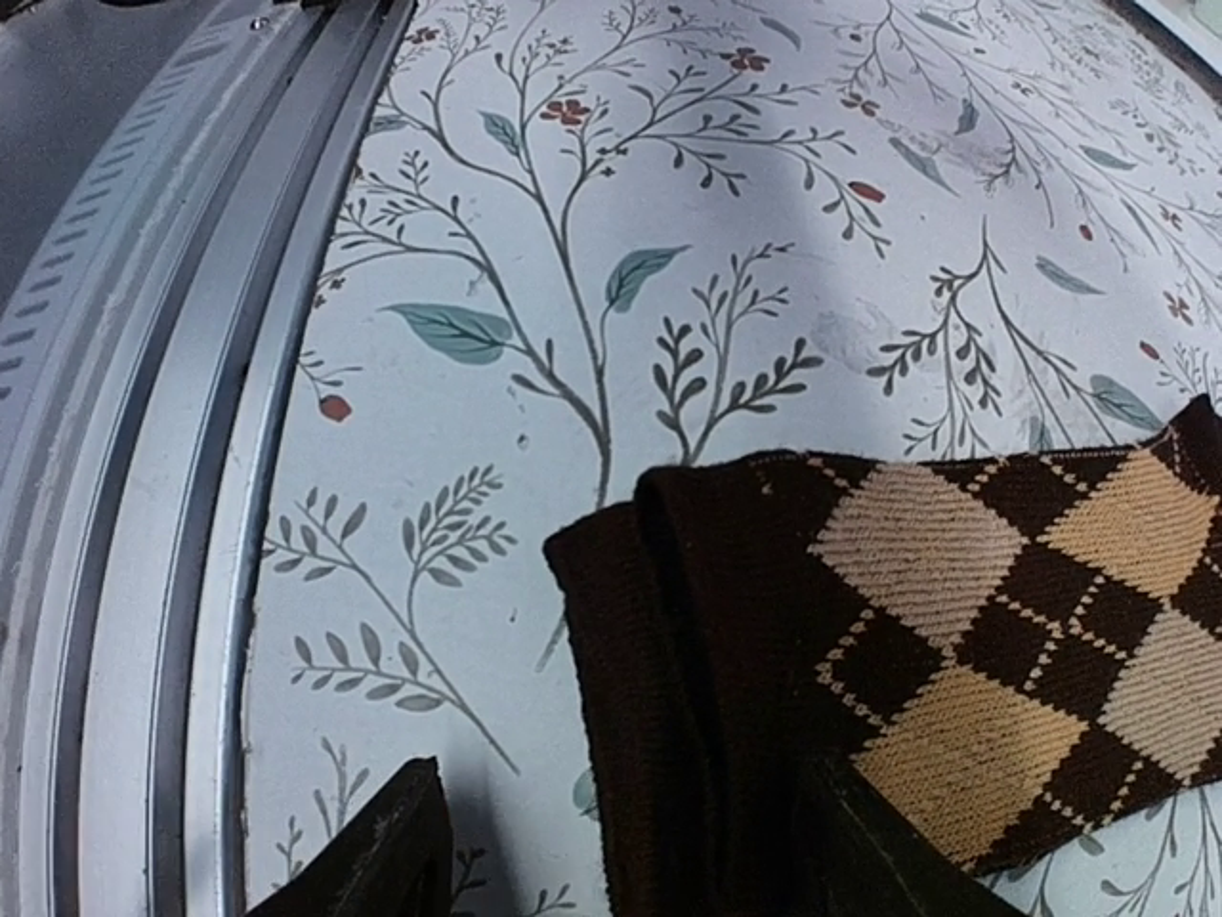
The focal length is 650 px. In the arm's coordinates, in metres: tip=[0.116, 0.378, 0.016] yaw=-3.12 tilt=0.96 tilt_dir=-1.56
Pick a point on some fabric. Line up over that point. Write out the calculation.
Fabric: pixel (990, 629)
Where the gripper would land: (622, 787)
Gap right in the picture ≈ 0.066 m
Gap up in the picture ≈ 0.021 m
Picture right, in the arm's axes = (cos(yaw), sin(yaw)) = (cos(-3.12), sin(-3.12)) = (-1.000, -0.022)
Picture up, in the arm's axes = (-sin(yaw), cos(yaw)) = (0.022, -1.000)
Move = gap right × picture right + gap up × picture up = 0.066 × (-1.000, -0.022) + 0.021 × (0.022, -1.000) = (-0.066, -0.022) m
Target = tip + move = (0.116, 0.378) + (-0.066, -0.022) = (0.050, 0.356) m
Distance to move = √((-0.066)² + (-0.022)²) = 0.070 m
Lined up already (within 0.02 m)? 0.070 ≥ 0.02, so no
